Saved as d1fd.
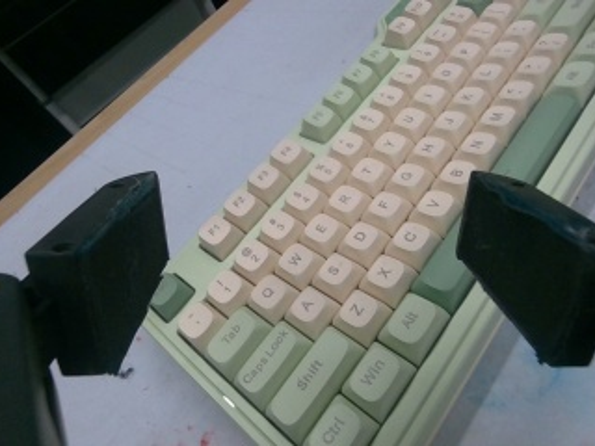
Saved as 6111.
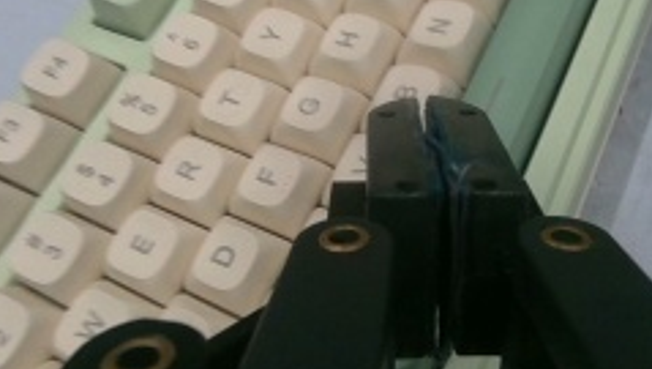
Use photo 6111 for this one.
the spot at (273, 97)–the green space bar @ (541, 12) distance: 6.3 cm
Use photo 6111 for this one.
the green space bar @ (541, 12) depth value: 12.7 cm
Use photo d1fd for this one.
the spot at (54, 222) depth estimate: 33.5 cm
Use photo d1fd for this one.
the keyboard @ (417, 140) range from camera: 20.2 cm
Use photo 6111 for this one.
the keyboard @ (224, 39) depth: 14.7 cm
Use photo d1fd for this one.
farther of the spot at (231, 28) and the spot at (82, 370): The spot at (231, 28)
